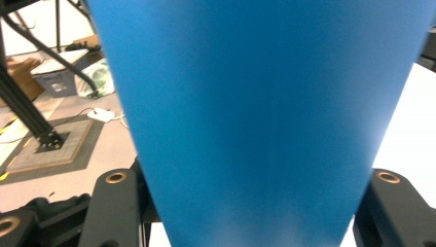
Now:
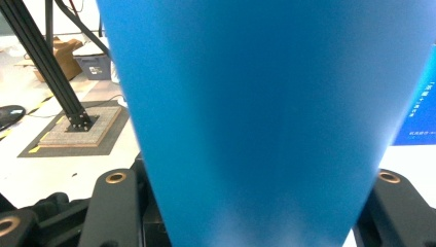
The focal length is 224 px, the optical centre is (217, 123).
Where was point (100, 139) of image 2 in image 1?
[74, 154]
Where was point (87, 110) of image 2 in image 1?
[57, 128]
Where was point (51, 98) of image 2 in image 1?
[14, 121]
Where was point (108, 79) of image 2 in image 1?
[74, 94]
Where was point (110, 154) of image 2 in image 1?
[87, 168]
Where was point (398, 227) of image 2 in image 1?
on the gripper
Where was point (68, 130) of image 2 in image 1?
[38, 151]
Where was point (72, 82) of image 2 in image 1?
[35, 103]
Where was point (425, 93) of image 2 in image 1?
hidden
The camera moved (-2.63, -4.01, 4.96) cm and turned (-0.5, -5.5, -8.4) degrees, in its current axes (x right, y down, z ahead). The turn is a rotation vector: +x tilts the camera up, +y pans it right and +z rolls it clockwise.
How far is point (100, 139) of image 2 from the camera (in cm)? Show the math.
Same point in image 1: (74, 154)
Lens distortion: small
Without the rotation = (74, 154) rotated by (0.5, 5.5, 8.4) degrees = (100, 132)
Parallax in y = 132 - 139 = -7 px, too small to triangulate
Depth: about 142.3 cm
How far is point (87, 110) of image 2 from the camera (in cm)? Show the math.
Same point in image 1: (57, 128)
Lens distortion: small
Without the rotation = (57, 128) rotated by (0.5, 5.5, 8.4) degrees = (88, 105)
Parallax in y = 105 - 110 = -5 px, too small to triangulate
Depth: about 171.8 cm
